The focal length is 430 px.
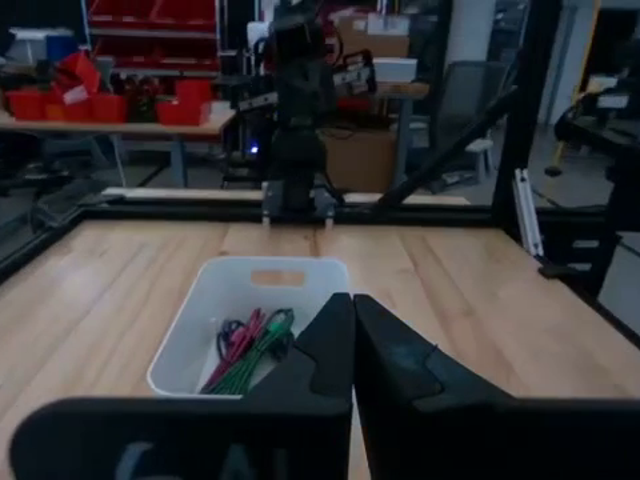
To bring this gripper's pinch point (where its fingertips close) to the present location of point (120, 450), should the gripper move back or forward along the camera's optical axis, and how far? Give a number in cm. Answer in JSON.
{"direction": "back", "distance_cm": 7.5}

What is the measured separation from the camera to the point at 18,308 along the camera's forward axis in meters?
0.478

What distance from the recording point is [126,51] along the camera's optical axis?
3.892 meters

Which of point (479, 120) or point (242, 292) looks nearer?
point (242, 292)

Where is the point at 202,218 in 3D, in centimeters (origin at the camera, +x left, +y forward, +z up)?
(20.6, 75.3, 3.8)

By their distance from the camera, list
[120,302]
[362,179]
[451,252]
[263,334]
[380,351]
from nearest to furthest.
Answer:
[380,351], [263,334], [120,302], [451,252], [362,179]

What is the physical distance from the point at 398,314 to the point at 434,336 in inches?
2.12

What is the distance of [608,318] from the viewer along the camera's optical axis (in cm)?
51.2

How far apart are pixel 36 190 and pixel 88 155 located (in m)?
0.528

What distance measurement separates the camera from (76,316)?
0.469 metres

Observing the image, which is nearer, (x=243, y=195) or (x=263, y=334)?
(x=263, y=334)

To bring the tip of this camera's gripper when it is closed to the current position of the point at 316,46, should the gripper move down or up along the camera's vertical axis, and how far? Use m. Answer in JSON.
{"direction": "up", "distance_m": 0.262}

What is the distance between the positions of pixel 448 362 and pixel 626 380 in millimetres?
448

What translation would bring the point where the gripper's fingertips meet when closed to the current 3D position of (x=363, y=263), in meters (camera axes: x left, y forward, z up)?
(-0.052, 0.511, -0.013)

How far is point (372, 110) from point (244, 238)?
80.06 inches

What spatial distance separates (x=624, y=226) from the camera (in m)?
0.792

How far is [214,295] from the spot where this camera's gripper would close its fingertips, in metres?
0.333

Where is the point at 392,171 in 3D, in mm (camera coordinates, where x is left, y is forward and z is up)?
(-420, 2508, 397)

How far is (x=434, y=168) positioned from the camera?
752 millimetres

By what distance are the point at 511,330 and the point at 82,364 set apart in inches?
17.41

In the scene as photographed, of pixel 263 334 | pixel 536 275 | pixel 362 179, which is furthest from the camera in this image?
pixel 362 179

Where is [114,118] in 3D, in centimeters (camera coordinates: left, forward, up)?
(100.8, 210.0, 59.7)

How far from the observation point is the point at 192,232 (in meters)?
0.701

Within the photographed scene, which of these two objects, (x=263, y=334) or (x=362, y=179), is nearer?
(x=263, y=334)

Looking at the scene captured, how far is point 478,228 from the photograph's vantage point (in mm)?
777

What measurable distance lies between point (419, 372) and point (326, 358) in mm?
15

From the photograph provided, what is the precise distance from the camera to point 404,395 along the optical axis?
6.3cm
